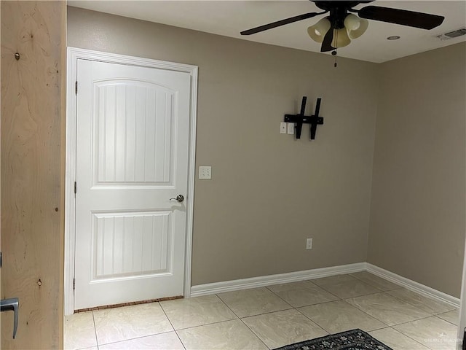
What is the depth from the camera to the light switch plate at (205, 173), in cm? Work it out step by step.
Edges: (205, 166), (205, 179)
Physical size across the view ~ 12.8 cm
Size in pixels = 179 - 166 = 13 px
Focal length ~ 360 px
Depth = focal length * physical size / size in pixels = 360 * 12.8 / 13 = 354.5 cm
